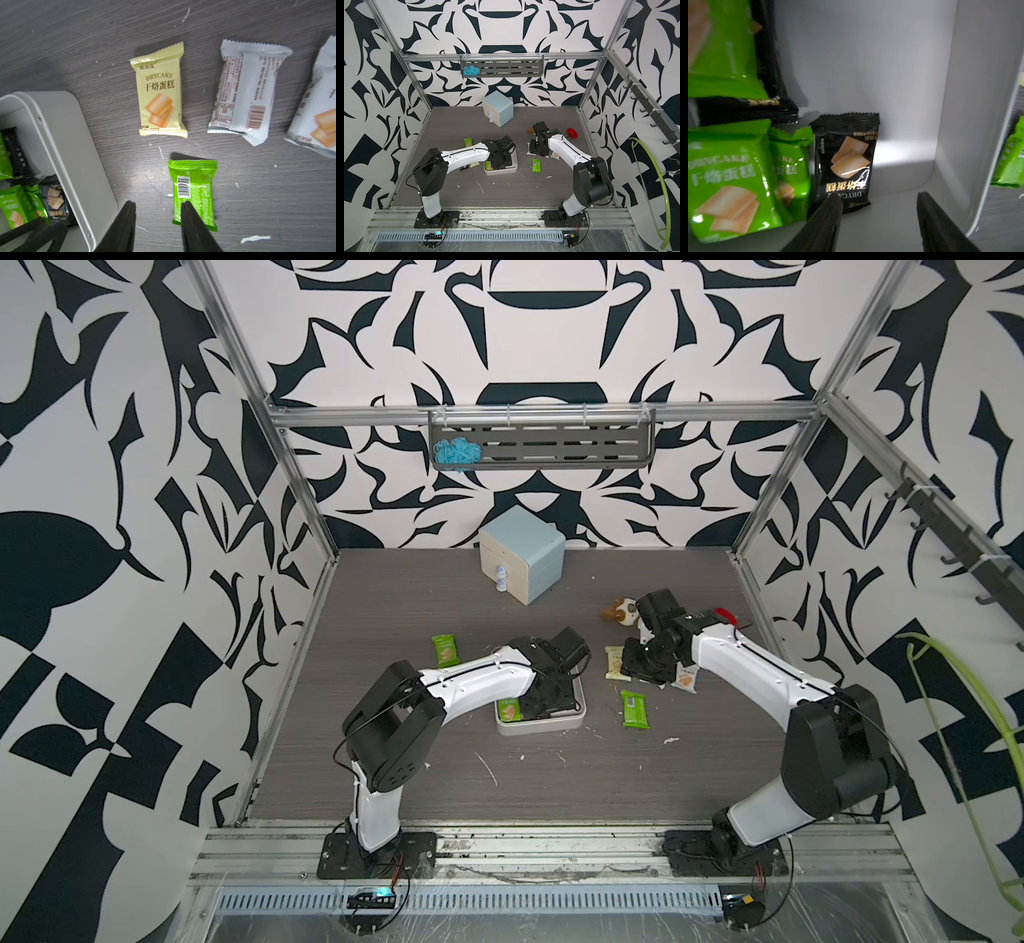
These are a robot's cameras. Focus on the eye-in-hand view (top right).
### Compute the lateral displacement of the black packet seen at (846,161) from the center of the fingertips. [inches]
left by 0.8in

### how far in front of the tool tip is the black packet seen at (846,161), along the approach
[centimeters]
roughly 1.7cm

